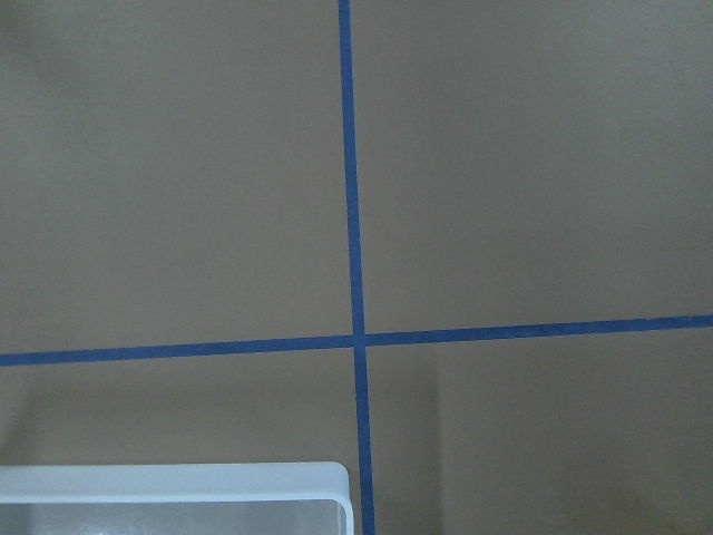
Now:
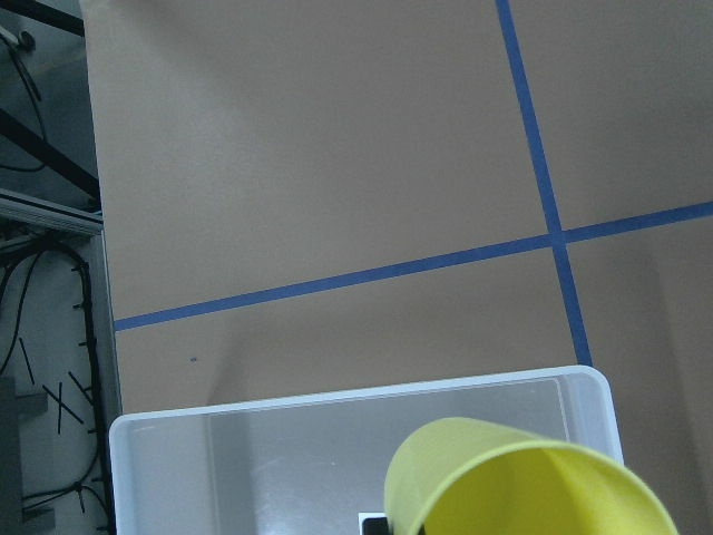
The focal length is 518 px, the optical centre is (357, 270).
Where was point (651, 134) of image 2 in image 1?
[452, 259]
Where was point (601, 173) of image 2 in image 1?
[405, 286]
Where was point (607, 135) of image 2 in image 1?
[416, 253]
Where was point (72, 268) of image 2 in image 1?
out of view
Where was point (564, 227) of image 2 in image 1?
[366, 331]
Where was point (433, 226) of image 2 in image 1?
[250, 311]
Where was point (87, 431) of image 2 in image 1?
out of view
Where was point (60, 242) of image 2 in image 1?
out of view
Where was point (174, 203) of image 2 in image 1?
out of view
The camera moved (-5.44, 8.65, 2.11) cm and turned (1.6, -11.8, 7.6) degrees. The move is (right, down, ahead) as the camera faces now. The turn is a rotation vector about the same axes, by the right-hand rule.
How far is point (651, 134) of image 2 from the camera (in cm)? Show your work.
Same point in image 1: (452, 259)
Lens distortion: small
With the camera's turn undone = (452, 259) rotated by (-1.6, 11.8, -7.6) degrees = (566, 253)
Shift in y = 253 - 134 = 119 px
Pixels from centre = 253 - 270 = -17 px
Depth = (focal length * move down - pixels from centre * move ahead) / shift = (518 * 8.65 - (-17) * 2.11) / 119 = (4480.7 - (-35.87)) / 119 = 4516.57 / 119 = 38.0 cm
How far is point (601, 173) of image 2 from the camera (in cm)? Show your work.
Same point in image 1: (405, 286)
Lens distortion: small
With the camera's turn undone = (405, 286) rotated by (-1.6, 11.8, -7.6) degrees = (519, 287)
Shift in y = 287 - 173 = 114 px
Pixels from centre = 287 - 270 = 17 px
Depth = (focal length * move down - pixels from centre * move ahead) / shift = (518 * 8.65 - 17 * 2.11) / 114 = (4480.7 - 35.87) / 114 = 4444.83 / 114 = 39.0 cm
